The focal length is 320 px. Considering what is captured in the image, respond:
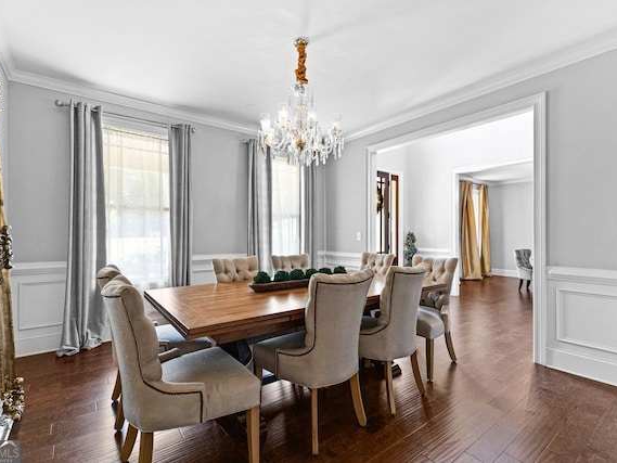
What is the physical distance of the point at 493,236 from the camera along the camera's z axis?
9027mm

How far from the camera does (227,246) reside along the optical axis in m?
4.39

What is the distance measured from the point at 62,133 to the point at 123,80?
87cm

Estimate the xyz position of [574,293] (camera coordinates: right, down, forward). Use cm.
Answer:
(233, 54, 286)

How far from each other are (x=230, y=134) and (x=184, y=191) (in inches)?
43.0

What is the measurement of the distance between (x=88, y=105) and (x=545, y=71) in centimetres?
454

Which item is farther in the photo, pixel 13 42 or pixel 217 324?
pixel 13 42

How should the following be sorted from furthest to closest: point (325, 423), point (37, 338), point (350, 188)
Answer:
point (350, 188) > point (37, 338) > point (325, 423)

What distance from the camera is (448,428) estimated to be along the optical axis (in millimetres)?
1994

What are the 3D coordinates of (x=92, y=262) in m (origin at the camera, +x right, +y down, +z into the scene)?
(-2.31, 0.34, 3.31)

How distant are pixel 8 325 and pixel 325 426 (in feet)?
7.10

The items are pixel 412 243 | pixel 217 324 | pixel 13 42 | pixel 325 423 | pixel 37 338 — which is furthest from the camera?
pixel 412 243

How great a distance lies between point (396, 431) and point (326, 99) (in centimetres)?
327

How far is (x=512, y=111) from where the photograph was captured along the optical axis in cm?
321

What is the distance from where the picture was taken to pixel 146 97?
11.7ft

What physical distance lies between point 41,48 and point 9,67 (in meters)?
0.56

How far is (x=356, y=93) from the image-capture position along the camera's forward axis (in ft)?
11.7

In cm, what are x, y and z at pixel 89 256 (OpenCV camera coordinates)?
(-231, 26, 327)

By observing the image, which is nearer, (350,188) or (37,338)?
(37,338)

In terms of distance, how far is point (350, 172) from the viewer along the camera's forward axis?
5046mm

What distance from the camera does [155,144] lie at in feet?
12.6

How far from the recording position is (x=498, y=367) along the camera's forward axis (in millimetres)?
2932

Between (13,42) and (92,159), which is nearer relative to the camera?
(13,42)
